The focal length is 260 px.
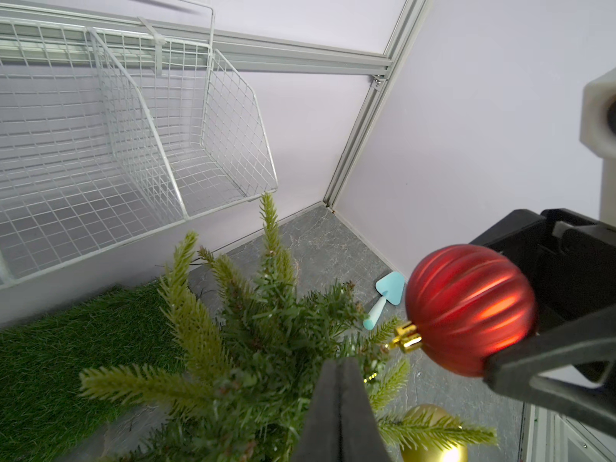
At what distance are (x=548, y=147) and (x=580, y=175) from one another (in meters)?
0.072

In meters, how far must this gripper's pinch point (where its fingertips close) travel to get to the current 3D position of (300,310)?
0.048

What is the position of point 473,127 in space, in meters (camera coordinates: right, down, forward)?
(0.354, -0.207, 0.516)

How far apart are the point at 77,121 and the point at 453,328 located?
39.0 centimetres

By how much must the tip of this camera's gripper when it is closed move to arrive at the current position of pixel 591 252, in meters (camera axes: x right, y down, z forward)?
(0.127, -0.040, 0.016)

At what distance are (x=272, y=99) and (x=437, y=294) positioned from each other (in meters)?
0.435

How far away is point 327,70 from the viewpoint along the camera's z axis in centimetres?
46.1

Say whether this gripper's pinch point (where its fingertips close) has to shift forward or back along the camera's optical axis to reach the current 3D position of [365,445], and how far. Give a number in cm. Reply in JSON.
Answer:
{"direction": "back", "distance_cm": 3.7}

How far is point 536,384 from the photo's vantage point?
8.8 centimetres

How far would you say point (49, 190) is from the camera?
0.330 m

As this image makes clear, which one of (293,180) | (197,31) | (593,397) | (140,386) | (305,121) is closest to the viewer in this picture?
(593,397)

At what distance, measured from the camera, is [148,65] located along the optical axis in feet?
0.922

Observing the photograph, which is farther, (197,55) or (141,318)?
(141,318)

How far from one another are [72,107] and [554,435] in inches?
39.29

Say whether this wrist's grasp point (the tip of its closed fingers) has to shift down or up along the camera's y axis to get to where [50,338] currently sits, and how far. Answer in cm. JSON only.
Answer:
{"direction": "down", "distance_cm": 8.6}

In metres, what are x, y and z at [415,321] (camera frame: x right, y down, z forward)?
(0.048, 0.038, 0.112)

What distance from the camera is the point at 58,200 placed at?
342 millimetres

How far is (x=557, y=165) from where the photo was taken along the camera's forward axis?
1.452 feet

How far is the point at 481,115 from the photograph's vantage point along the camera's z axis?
500 mm

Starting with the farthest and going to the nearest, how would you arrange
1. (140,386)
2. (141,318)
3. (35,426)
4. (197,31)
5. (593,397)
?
(141,318) → (35,426) → (197,31) → (140,386) → (593,397)

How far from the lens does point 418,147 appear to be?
1.997 feet

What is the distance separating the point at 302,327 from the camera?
0.466 feet

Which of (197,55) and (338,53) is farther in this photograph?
(338,53)

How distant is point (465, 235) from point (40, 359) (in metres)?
0.772

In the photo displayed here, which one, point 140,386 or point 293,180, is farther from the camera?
point 293,180

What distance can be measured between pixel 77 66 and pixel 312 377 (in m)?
0.337

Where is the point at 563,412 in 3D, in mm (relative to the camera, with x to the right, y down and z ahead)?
(98, 65, 90)
